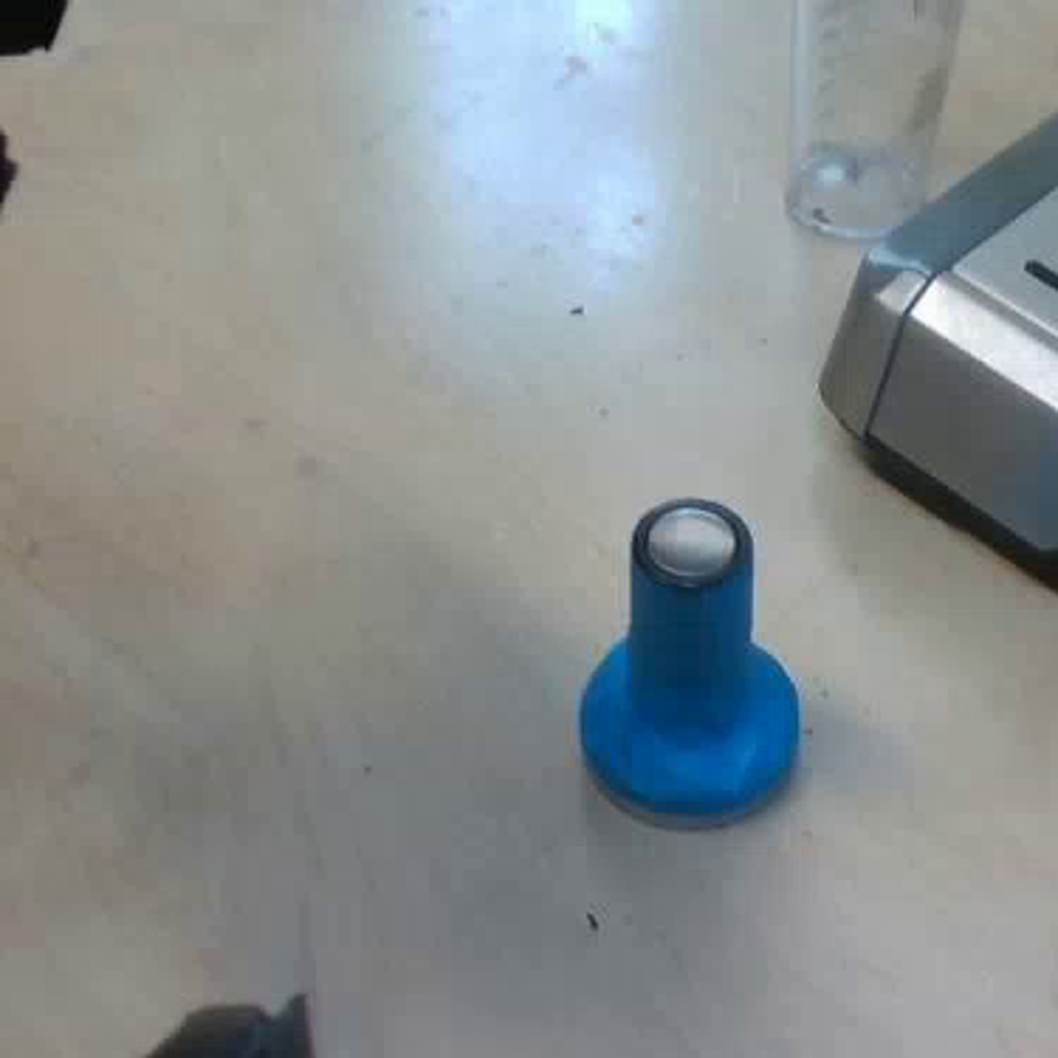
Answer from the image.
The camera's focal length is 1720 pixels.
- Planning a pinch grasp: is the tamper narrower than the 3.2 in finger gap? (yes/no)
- Yes
